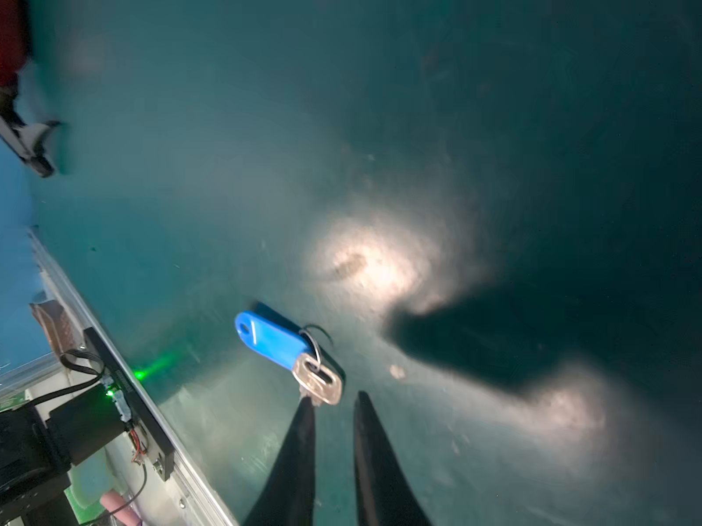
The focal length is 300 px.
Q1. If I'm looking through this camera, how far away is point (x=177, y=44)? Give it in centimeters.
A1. 12.1

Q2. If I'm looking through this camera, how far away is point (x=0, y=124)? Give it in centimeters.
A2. 23.5

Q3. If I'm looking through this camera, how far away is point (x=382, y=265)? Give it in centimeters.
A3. 10.3

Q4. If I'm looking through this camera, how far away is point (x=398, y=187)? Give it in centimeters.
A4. 9.1

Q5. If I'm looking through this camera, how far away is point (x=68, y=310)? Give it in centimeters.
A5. 41.6

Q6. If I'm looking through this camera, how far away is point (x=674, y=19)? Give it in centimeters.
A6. 5.4

